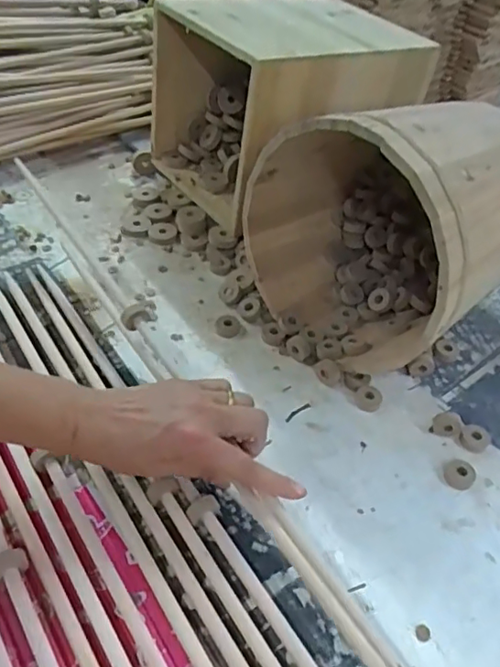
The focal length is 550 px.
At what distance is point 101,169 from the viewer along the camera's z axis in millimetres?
795

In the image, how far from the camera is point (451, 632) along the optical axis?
1.255 feet

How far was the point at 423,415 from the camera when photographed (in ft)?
1.71

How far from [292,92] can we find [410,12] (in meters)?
0.90

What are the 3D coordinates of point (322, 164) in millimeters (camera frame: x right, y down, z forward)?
(75, -174, 568)

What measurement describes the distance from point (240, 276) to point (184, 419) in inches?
10.28

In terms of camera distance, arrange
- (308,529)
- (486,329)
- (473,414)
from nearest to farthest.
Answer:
(308,529)
(473,414)
(486,329)

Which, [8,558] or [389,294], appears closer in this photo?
[8,558]

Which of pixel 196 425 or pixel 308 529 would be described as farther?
pixel 308 529

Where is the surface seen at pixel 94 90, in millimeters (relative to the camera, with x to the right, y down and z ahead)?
(-222, -348, 798)

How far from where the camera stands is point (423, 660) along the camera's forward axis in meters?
0.37

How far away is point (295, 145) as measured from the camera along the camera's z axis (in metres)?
0.52

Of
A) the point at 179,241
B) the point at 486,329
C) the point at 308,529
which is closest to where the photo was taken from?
the point at 308,529

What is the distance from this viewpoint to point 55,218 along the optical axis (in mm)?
682

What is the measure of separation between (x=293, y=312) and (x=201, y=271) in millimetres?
130

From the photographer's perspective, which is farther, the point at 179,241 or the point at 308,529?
the point at 179,241

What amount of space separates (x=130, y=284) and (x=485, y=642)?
464 mm

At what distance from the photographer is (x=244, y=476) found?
0.40m

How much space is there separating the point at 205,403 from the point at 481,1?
1501 millimetres

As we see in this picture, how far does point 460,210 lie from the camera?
1.364 feet

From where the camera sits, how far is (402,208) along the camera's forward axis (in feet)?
1.96

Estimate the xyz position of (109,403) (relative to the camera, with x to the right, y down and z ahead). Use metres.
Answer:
(-0.100, 0.050, 0.393)

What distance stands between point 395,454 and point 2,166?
2.050ft
